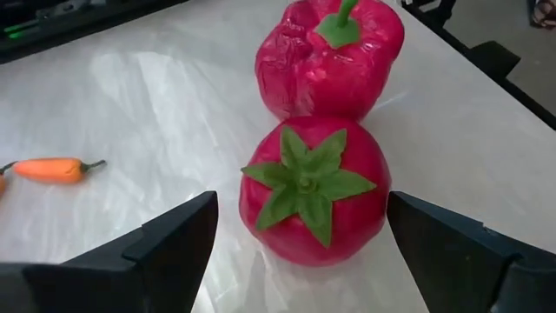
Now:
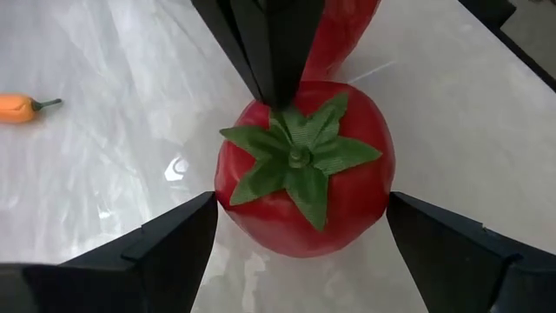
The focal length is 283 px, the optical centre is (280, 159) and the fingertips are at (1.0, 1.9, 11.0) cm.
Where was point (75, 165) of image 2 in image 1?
[115, 220]
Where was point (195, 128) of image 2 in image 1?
[223, 183]
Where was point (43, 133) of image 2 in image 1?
[88, 192]
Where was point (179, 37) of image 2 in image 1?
[208, 99]
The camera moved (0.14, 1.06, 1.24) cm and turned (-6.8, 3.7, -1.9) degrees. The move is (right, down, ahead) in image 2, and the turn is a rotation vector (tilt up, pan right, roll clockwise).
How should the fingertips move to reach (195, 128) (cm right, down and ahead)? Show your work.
Match in image 1: (223, 183)
Lens distortion: small
With the camera's turn undone = (223, 183) rotated by (6.8, -3.7, 1.9) degrees = (204, 147)
Shift in y = 147 - 128 = 19 px
Pixels from centre = 147 - 159 = -12 px
Depth = (focal length * move down - pixels from centre * move ahead) / shift = (283 * 1.06 - (-12) * 1.24) / 19 = (299.98 - (-14.88)) / 19 = 314.86 / 19 = 16.6 cm
Right of the camera = (x - centre x) * depth / focal length = (195 - 280) * 16.6 / 283 = -5.0 cm
Down from the camera = (y - centre y) * depth / focal length = (128 - 159) * 16.6 / 283 = -1.8 cm
Offset = (right, down, depth) - fingertips = (-5.0, -1.8, 16.6) - (1.0, 1.9, 11.0) = (-6.0, -3.7, 5.6) cm
Is that point where the fingertips would close? no
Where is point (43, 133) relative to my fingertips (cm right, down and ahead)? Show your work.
Match in image 1: (88, 192)
Lens distortion: small
With the camera's turn undone = (88, 192) rotated by (6.8, -3.7, 1.9) degrees = (61, 152)
Shift in y = 152 - 133 = 19 px
Pixels from centre = 152 - 159 = -7 px
Depth = (focal length * move down - pixels from centre * move ahead) / shift = (283 * 1.06 - (-7) * 1.24) / 19 = (299.98 - (-8.68)) / 19 = 308.66 / 19 = 16.2 cm
Right of the camera: about -13.8 cm
Down from the camera: about -1.5 cm
Offset = (right, down, depth) - fingertips = (-13.8, -1.5, 16.2) - (1.0, 1.9, 11.0) = (-14.8, -3.4, 5.2) cm
Is that point where the fingertips would close? no
